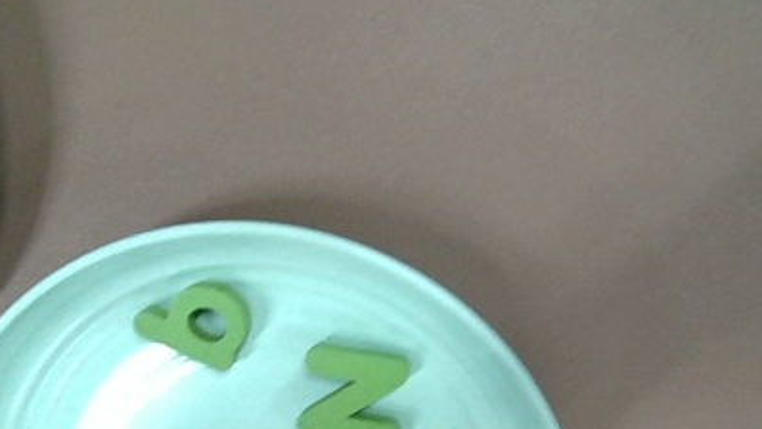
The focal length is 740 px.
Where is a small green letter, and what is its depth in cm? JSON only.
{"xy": [205, 301], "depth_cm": 22.3}
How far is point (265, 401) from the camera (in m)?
0.239
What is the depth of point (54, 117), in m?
0.227
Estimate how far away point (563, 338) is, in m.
0.233
